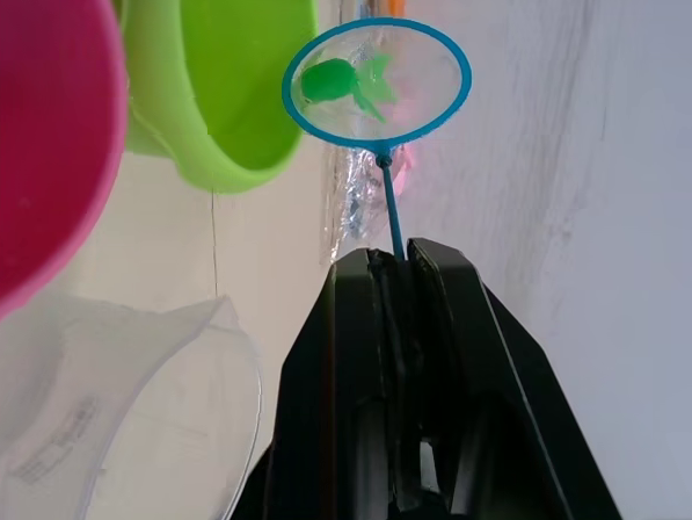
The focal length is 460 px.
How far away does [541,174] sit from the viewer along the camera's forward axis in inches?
23.56

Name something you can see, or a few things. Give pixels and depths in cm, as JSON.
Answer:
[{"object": "green fish", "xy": [342, 81], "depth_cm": 17.5}]

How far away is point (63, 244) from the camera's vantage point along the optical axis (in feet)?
0.383

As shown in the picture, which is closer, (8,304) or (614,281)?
(8,304)

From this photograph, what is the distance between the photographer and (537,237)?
62.8 centimetres

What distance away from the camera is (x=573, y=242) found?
0.622m

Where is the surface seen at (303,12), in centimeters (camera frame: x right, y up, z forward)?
(-2.1, 11.9, 21.8)

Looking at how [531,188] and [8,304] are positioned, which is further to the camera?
[531,188]

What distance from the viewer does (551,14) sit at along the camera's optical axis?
522 mm

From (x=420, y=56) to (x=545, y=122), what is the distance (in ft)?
1.506

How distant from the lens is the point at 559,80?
0.549m

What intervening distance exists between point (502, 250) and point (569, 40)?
274 millimetres

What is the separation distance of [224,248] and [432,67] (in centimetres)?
19.1

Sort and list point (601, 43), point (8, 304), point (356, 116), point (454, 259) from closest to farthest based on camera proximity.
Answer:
point (454, 259), point (8, 304), point (356, 116), point (601, 43)

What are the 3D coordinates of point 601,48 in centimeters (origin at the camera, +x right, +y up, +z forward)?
(30.7, 25.4, 53.4)

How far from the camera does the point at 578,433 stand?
0.058 metres

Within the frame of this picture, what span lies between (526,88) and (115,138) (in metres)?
0.546

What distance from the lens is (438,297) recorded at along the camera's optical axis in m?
0.067
